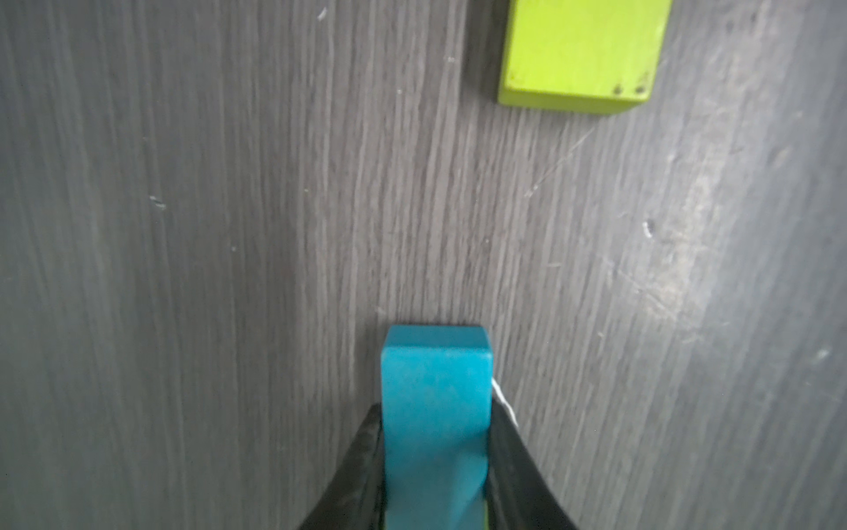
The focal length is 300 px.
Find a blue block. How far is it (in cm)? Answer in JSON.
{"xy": [436, 359], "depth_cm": 7.2}
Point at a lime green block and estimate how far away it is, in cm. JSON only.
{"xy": [580, 56], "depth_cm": 5.8}
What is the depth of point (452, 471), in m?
0.078
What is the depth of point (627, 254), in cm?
7.7
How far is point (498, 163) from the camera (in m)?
0.076
